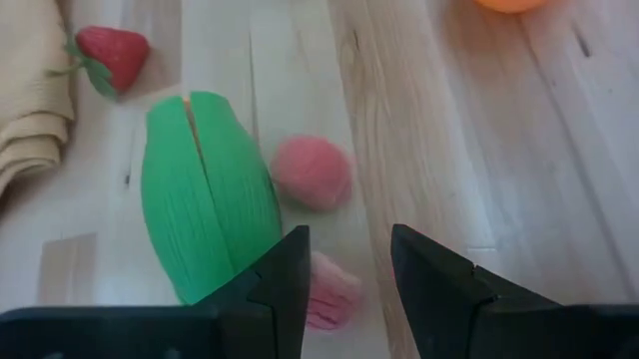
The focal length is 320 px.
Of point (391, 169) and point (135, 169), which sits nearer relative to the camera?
point (391, 169)

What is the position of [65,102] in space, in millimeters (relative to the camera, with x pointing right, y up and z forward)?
(-147, 46, 185)

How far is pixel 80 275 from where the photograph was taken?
0.16 metres

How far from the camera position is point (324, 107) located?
14.9 cm

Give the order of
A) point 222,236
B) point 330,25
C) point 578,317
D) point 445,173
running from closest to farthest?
point 578,317 < point 222,236 < point 445,173 < point 330,25

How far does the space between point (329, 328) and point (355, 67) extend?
0.366ft

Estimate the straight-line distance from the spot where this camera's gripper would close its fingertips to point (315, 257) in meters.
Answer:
0.02

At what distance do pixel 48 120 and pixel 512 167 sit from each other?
0.23 m

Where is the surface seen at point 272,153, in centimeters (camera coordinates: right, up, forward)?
(-2.3, 1.3, 15.1)

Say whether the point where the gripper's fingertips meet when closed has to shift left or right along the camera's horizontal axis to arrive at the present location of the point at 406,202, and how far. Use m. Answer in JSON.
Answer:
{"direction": "right", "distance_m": 0.023}

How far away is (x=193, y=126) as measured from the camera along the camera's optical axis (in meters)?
0.12

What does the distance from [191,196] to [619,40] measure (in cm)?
16.6

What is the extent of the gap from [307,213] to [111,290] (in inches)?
4.12

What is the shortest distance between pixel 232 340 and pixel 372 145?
0.359 feet

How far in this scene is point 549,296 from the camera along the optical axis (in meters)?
0.11

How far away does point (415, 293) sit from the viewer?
8.5 centimetres

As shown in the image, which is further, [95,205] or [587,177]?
[95,205]

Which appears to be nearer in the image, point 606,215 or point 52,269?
point 606,215

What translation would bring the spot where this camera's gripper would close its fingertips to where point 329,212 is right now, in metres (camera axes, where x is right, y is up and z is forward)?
(-0.007, 0.006, 0.026)

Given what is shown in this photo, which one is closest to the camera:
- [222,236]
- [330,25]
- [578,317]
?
[578,317]

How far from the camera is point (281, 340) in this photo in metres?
0.06

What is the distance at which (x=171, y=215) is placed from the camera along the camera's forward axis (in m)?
0.11

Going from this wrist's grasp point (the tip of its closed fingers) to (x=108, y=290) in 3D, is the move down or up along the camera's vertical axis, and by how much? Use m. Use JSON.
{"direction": "down", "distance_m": 0.034}

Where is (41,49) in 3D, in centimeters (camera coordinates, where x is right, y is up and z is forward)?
(-16.5, 7.8, 19.0)

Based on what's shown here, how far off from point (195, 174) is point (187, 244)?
24mm

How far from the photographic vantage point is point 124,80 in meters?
0.18

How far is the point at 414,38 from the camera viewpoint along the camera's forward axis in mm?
145
